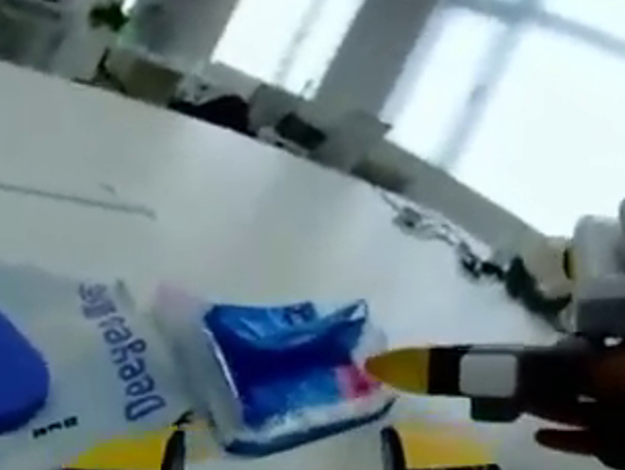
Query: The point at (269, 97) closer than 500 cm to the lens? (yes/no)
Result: Yes.
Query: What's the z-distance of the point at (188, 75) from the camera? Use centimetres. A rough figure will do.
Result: About 282 cm.
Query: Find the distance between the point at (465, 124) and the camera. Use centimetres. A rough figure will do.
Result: About 240 cm.
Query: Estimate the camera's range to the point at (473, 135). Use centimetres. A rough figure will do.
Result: About 236 cm.
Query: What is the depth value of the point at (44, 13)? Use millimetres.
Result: About 1526 mm.
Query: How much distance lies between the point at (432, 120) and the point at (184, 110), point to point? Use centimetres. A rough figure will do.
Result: About 148 cm.
